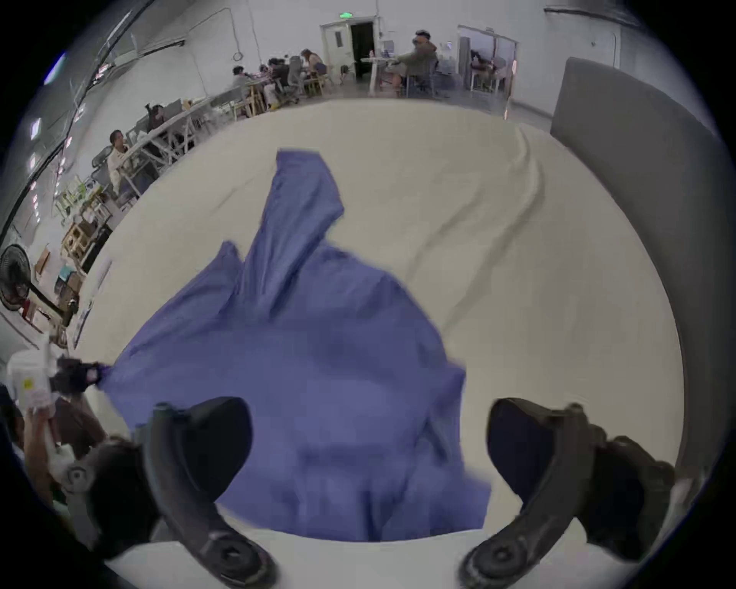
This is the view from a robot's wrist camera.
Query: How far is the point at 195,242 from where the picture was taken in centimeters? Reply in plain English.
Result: 32.0 cm from the camera.
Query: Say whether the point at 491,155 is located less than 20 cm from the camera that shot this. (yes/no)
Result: No
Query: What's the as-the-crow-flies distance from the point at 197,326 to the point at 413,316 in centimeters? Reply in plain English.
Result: 27.1 cm
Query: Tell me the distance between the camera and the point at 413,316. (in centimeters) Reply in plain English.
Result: I'd say 21.8 cm.
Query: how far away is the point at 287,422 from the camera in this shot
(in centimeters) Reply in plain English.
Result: That's 17.0 cm.
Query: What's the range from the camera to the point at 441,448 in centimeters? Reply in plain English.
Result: That's 14.9 cm.
